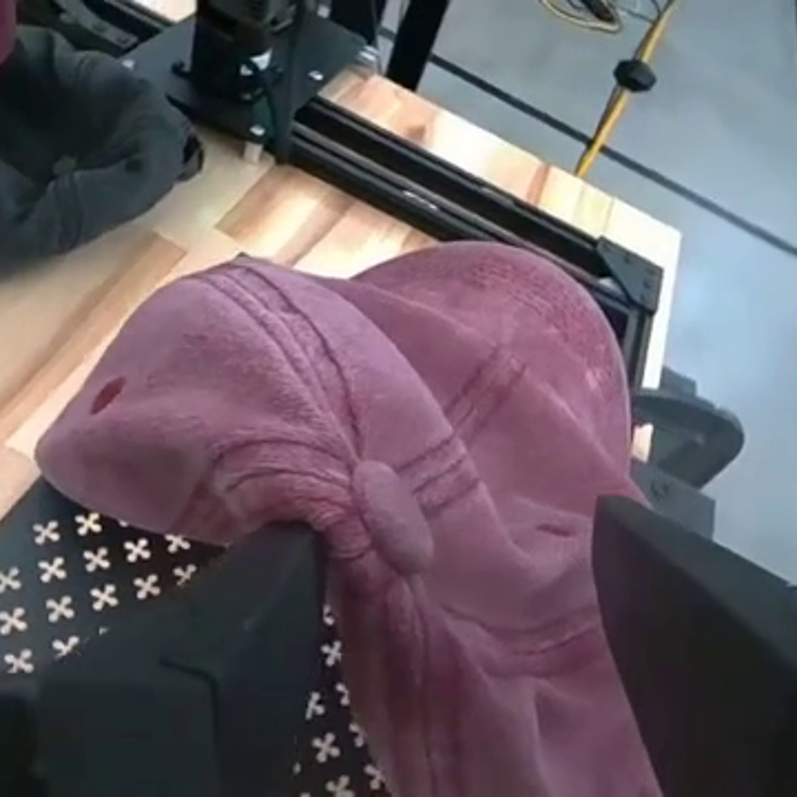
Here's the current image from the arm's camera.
Is the top button at pixel column 392, row 521 on the left or right of the gripper as seen in the photo?
Options: left | right
Answer: left
